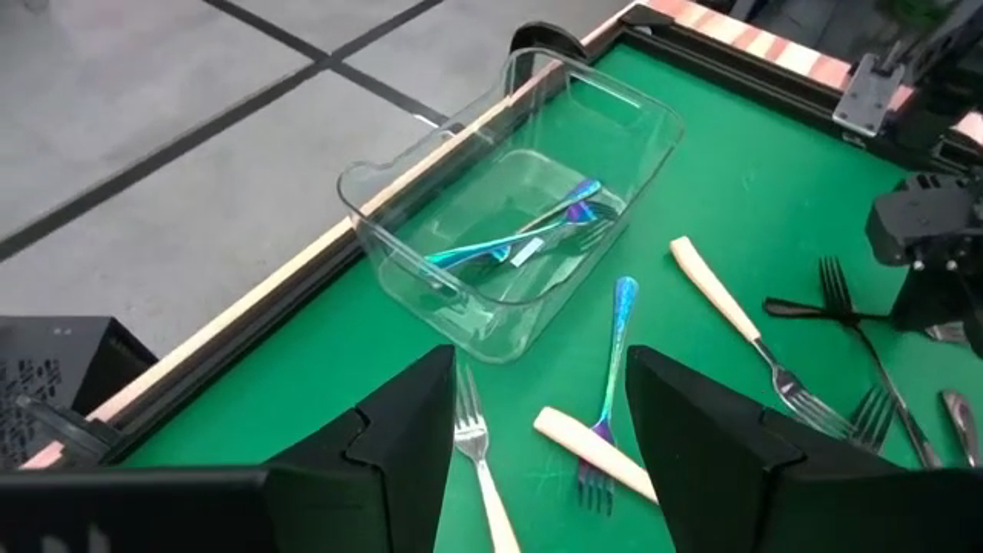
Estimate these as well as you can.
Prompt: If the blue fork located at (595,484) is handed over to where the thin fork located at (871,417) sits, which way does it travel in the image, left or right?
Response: Right.

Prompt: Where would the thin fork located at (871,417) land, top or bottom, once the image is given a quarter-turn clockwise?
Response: Bottom.

